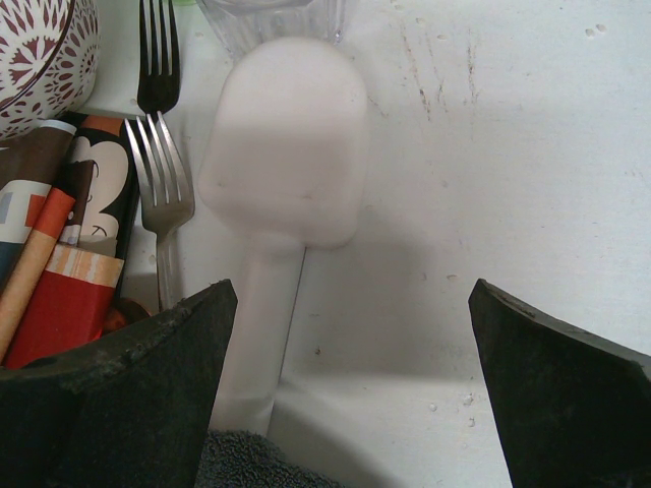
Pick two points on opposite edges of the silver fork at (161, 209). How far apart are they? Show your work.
Physical span ~ 2.6 cm
Endpoints: (141, 213), (194, 204)
Span in pixels = sqrt((194 - 141)**2 + (213 - 204)**2) = 54 px
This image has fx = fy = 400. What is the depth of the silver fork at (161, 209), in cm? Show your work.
Distance from the camera = focal length * physical span / span in pixels = 400 * 2.6 / 54 = 19.3 cm
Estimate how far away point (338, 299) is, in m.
0.18
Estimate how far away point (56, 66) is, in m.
0.16
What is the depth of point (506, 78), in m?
0.20
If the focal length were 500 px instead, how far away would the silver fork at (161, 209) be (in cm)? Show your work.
Distance from the camera = focal length * physical span / span in pixels = 500 * 2.6 / 54 = 24.1 cm
